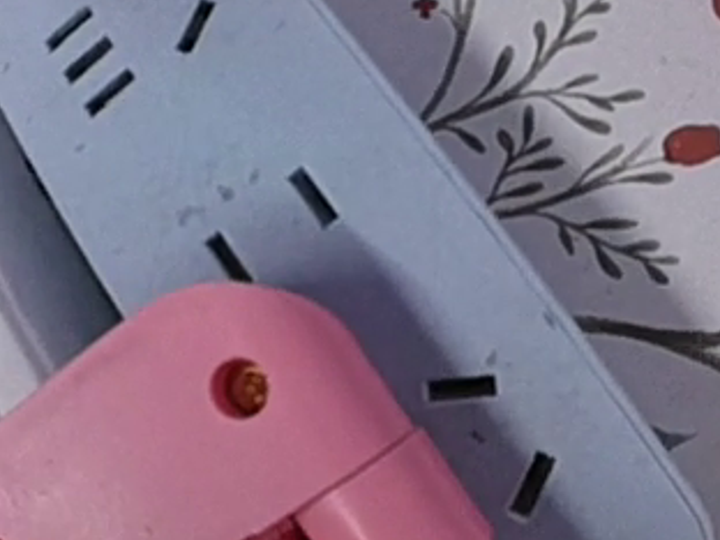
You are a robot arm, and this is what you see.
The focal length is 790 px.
For this image, is the pale blue power strip near 238,123 less than 4 cm away from the camera? Yes or no?

No

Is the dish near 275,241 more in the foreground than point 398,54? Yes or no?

Can't see any dish

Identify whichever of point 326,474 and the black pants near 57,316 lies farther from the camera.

Can't see any black pants

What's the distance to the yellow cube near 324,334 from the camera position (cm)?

Yellow cube not visible

